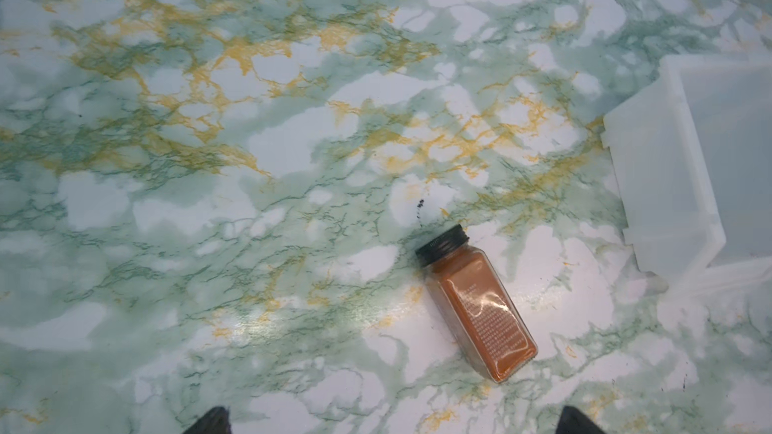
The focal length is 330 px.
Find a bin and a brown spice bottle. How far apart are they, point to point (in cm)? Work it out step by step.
Bin: at (658, 187), depth ~ 28.0 cm
Brown spice bottle: at (482, 306), depth ~ 23.8 cm
Difference across the image ~ 17.9 cm
Depth difference = 28.0 - 23.8 = 4.2 cm
Straight-line distance = sqrt(difference across the image**2 + depth difference**2) = sqrt(17.9**2 + 4.2**2) = 18.4 cm
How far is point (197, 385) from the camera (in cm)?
23.8
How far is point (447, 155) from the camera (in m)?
0.300
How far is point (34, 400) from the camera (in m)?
0.220
